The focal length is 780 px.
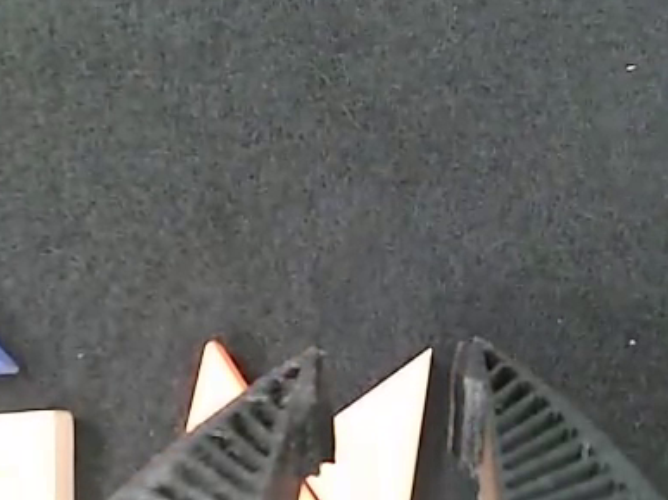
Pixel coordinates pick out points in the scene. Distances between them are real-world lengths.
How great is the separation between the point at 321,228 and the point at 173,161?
3.6 cm

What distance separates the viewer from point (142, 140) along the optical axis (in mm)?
176

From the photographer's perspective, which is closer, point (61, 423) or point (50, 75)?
point (61, 423)

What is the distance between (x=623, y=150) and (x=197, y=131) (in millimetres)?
92

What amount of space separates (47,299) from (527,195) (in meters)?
0.103

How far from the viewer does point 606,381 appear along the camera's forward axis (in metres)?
0.152

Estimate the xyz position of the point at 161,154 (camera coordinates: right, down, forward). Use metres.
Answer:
(-0.037, -0.021, 0.175)

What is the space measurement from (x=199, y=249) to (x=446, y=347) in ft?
0.184

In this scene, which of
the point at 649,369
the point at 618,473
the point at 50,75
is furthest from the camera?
the point at 50,75

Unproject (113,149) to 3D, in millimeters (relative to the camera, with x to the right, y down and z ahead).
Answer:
(-48, -22, 177)

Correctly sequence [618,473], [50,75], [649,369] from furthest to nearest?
[50,75] > [649,369] > [618,473]

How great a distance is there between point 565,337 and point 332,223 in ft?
0.177

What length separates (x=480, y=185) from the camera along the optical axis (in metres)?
0.165

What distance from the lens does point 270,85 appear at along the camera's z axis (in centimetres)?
17.6

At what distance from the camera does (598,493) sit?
0.308 feet

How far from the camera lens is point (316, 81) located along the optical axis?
0.175 meters

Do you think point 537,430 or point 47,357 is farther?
point 47,357

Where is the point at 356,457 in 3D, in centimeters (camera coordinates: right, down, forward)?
(0.4, 3.9, 14.8)

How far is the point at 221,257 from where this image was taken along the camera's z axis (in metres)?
0.168

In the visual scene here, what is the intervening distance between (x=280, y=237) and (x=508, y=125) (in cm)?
5.5

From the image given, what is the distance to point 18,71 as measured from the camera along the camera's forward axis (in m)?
0.184

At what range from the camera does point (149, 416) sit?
0.161 meters
